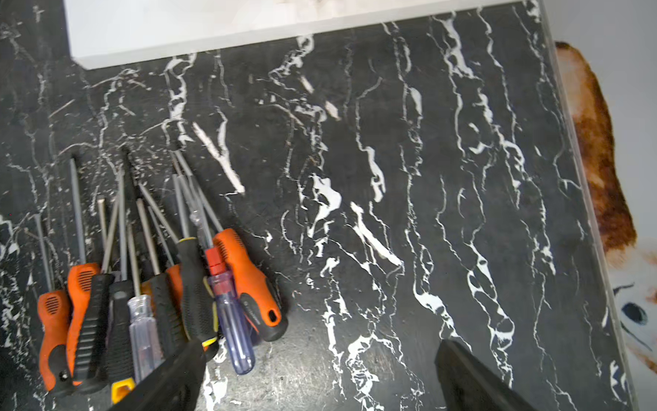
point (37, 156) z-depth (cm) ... 23.3
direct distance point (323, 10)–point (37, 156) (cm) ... 30.5
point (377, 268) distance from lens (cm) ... 24.2
